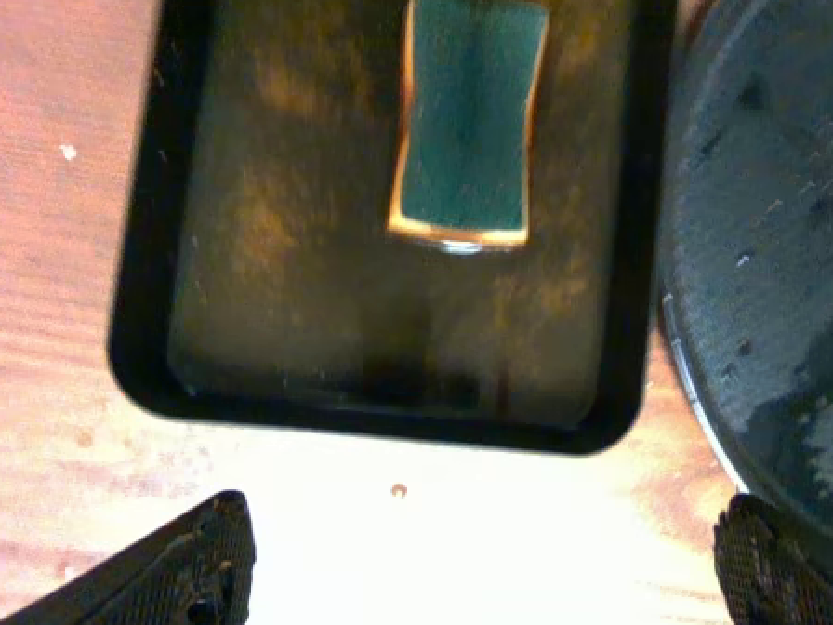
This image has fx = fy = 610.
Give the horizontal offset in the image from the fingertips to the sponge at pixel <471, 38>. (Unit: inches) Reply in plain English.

Close to 0.2 inches to the left.

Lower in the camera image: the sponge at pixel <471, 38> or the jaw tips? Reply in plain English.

The jaw tips are lower in the camera image.

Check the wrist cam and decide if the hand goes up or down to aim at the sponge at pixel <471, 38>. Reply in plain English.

Up, in its own frame.

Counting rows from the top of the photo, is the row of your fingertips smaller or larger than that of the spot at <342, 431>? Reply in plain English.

The row number is larger for the fingertips.

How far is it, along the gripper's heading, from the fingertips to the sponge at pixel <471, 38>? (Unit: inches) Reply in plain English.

Roughly 6.9 inches.

